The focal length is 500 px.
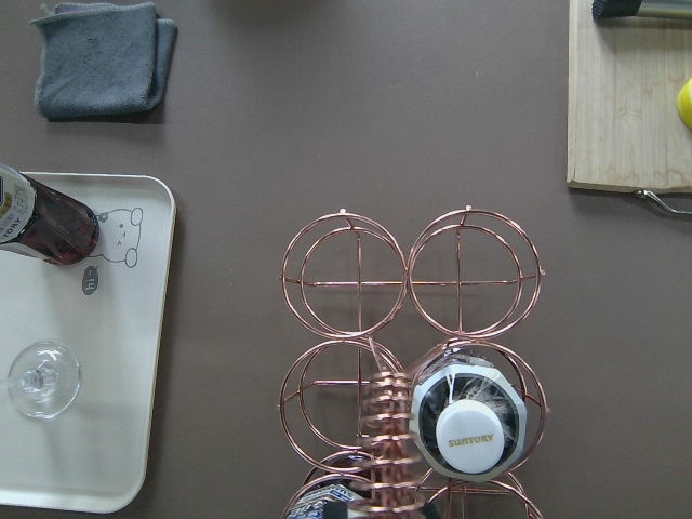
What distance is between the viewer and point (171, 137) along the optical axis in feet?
1.660

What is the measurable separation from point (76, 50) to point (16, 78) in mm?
73

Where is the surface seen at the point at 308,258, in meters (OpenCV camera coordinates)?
(-0.036, -0.003, 0.477)

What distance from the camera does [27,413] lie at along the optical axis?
0.459 metres

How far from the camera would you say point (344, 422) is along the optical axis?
0.448 m

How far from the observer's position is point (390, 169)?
48.9cm

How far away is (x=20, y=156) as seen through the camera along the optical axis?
0.511 metres

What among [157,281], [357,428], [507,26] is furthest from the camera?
[507,26]

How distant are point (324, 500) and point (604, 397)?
0.908ft

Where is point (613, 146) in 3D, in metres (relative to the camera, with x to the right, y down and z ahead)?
(0.250, -0.109, 0.471)

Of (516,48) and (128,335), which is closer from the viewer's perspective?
(128,335)

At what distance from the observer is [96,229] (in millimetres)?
484

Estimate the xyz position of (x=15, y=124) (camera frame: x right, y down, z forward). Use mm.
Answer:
(-342, -142, 517)

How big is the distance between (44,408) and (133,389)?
83 millimetres

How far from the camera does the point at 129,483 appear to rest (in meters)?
0.445

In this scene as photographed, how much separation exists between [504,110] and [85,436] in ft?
1.636

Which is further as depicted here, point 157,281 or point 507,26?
point 507,26

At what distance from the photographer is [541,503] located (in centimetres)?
42.8

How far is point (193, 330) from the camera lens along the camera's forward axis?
470 mm

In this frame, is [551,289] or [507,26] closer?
[551,289]

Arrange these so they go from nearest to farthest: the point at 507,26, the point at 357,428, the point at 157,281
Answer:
the point at 357,428 → the point at 157,281 → the point at 507,26

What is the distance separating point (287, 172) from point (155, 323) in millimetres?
191

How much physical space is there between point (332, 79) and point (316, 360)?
0.917ft
